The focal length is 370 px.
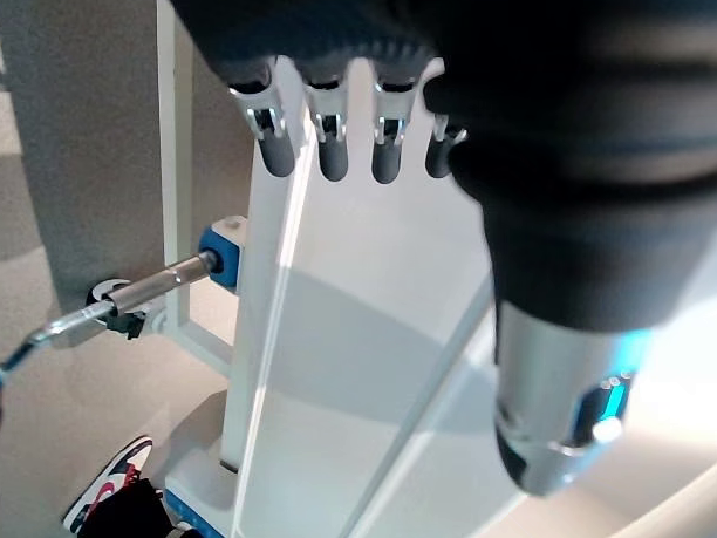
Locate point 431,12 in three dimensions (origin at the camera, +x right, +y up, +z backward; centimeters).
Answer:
(1.0, 3.6, -5.4)

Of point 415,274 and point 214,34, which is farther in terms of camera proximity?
point 415,274

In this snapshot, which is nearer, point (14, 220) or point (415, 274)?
point (415, 274)

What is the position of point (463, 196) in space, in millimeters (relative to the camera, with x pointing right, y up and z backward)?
(48, 33, -167)

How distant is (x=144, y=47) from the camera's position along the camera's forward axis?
0.516m

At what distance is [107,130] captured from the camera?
1.698ft

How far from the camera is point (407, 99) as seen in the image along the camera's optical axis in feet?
0.468

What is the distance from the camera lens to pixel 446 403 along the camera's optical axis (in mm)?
200

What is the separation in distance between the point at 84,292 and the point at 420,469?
1.941 ft

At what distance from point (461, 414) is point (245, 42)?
0.632ft

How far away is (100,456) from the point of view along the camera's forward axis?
75.3cm

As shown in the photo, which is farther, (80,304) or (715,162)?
(80,304)

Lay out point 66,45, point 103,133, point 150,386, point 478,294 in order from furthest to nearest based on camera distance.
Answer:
point 150,386 → point 103,133 → point 66,45 → point 478,294

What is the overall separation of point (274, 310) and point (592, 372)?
8.56 inches

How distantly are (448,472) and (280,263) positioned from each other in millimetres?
167

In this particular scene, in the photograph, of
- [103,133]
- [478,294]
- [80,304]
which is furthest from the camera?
[80,304]

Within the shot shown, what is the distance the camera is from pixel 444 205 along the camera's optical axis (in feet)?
0.566

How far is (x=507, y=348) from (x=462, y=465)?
0.179 m

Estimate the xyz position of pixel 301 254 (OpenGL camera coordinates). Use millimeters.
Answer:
(-35, 9, -230)

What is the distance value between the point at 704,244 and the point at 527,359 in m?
0.030

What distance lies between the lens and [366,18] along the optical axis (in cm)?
6.2

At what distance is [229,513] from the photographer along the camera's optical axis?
0.401m

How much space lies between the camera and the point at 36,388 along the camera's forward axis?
22.81 inches
